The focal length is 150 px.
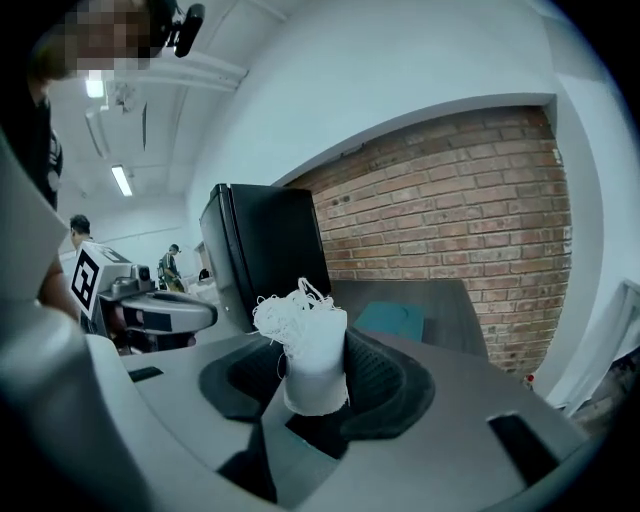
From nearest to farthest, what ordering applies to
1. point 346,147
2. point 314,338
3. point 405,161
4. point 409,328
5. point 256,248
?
point 314,338 → point 409,328 → point 256,248 → point 405,161 → point 346,147

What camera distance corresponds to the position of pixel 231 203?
1.256 feet

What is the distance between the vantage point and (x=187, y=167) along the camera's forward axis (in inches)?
91.11

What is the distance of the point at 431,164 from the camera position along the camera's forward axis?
47.6 centimetres

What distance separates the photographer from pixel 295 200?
0.553m

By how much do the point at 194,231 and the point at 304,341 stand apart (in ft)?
12.576

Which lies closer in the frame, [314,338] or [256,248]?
[314,338]

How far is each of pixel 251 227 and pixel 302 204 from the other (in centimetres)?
23.9

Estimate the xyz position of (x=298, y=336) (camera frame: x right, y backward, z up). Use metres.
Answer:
(-0.010, -0.077, -0.046)

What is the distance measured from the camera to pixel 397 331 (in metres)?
0.263

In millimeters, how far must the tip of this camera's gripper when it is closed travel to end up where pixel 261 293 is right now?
367

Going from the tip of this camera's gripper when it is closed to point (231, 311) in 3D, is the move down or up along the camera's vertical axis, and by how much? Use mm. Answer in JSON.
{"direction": "down", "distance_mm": 168}

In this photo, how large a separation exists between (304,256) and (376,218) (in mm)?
389

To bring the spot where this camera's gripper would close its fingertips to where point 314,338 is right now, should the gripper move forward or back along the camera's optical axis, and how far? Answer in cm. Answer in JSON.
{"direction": "back", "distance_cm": 2.8}

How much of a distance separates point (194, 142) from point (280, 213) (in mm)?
3014

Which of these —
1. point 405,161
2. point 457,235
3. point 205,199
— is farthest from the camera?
point 205,199

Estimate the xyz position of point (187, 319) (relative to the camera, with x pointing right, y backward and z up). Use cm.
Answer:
(-12.0, -10.8, -6.1)

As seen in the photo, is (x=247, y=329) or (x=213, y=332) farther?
(x=213, y=332)

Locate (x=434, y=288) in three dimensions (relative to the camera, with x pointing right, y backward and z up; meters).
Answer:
(0.454, -0.493, -0.136)

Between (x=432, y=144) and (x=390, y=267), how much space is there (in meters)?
0.577

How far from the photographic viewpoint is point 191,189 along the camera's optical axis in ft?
7.984

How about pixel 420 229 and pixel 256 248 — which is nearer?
pixel 256 248

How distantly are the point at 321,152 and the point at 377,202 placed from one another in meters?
0.354

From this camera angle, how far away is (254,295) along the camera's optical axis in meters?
0.413

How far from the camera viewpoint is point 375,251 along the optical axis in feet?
2.342

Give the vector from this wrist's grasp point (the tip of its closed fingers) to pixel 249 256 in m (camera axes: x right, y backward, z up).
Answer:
(-0.188, -0.306, 0.044)

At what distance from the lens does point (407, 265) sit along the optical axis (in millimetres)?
627
